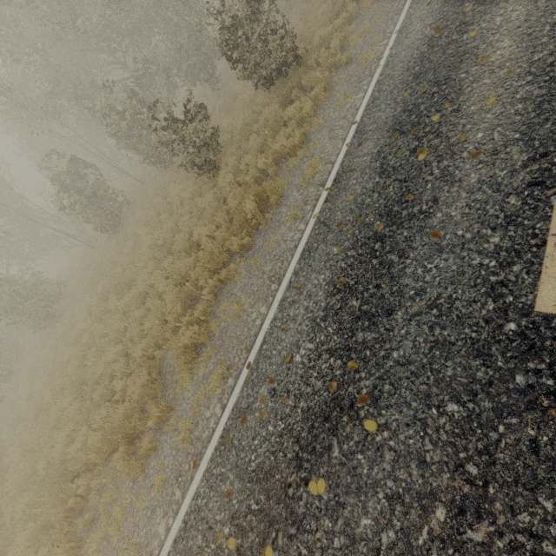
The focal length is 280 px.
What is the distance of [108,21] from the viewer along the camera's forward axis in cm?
1359

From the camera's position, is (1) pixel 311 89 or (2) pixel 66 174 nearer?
(1) pixel 311 89

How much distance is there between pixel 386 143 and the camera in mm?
5238

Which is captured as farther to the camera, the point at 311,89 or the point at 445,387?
the point at 311,89

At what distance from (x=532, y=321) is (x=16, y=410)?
17.6m

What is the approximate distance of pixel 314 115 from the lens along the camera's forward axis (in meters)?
8.23

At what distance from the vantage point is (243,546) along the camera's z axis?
11.2 feet

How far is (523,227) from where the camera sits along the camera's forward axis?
3.04 meters

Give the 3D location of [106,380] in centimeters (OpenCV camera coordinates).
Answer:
(-527, 316, 854)

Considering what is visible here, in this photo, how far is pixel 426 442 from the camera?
271 centimetres

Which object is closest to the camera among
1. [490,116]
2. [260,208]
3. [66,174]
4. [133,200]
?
[490,116]

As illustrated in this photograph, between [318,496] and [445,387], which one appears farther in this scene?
[318,496]

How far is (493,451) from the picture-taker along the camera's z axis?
238 centimetres

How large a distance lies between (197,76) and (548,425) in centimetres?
2152

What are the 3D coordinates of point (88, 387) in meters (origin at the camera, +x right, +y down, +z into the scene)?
(-6.16, 3.57, 9.02)

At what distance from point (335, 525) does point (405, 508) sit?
2.54 ft

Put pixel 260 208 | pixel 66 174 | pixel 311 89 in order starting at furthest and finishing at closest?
pixel 66 174 > pixel 311 89 > pixel 260 208

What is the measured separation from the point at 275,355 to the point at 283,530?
213cm

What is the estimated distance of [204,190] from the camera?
10.4m

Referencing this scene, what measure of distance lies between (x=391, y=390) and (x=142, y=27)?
20111 mm

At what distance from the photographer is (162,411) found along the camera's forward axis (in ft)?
19.3

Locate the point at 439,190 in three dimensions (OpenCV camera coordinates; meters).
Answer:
(2.29, -1.24, 3.96)

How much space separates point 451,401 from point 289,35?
37.9ft
